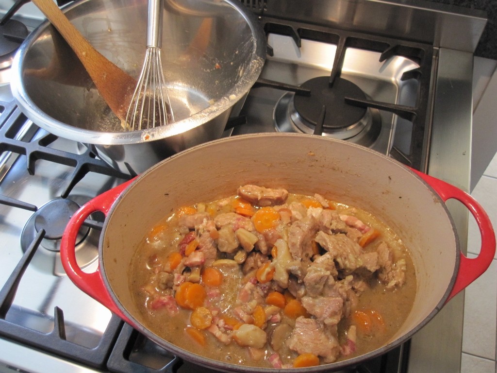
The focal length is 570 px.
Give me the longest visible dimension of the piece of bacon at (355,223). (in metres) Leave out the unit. 0.034
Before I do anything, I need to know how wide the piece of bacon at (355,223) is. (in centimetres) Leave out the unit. 1.1
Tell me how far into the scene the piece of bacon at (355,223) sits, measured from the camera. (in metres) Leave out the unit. 0.603
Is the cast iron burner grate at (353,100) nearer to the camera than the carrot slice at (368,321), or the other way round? carrot slice
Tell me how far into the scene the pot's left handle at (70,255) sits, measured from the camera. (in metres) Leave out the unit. 0.482
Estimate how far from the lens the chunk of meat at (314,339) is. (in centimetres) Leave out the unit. 50.6
